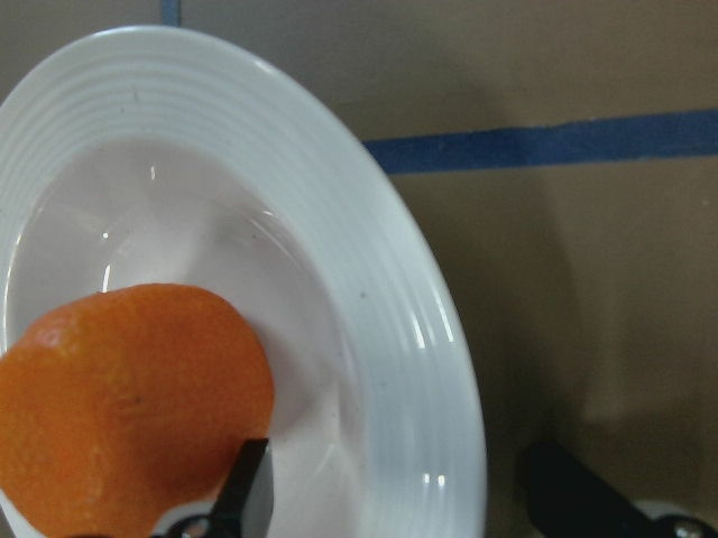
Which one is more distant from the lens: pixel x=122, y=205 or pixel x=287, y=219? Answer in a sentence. Of the two, pixel x=122, y=205 and pixel x=287, y=219, the farther is pixel x=122, y=205.
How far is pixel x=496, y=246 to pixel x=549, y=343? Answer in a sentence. As the crow flies, pixel x=496, y=246 to pixel x=549, y=343 is 2.8 centimetres.
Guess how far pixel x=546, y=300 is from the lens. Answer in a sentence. The scene depth at pixel x=546, y=300 is 13.0 centimetres.
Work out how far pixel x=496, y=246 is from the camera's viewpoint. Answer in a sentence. Seen from the camera, pixel x=496, y=246 lies at a depth of 13.4 centimetres.
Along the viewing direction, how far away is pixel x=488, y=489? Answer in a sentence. The camera's distance to pixel x=488, y=489 comes out to 13.9 centimetres.
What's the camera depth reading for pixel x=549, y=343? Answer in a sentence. Pixel x=549, y=343 appears at a camera distance of 13.1 centimetres.
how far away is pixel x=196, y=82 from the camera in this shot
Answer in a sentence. The scene depth at pixel x=196, y=82 is 13.6 centimetres.
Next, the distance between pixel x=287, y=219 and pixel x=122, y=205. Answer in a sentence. The Euclidean distance from pixel x=287, y=219 to pixel x=122, y=205 measures 7.4 centimetres.
